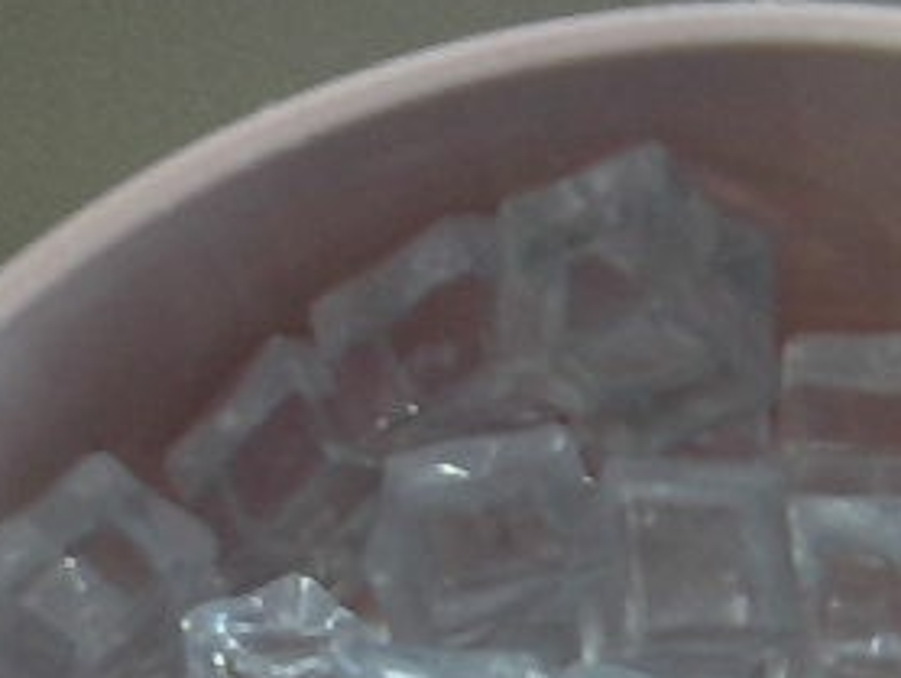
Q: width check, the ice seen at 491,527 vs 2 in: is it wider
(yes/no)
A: no
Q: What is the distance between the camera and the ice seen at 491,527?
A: around 16.8 cm
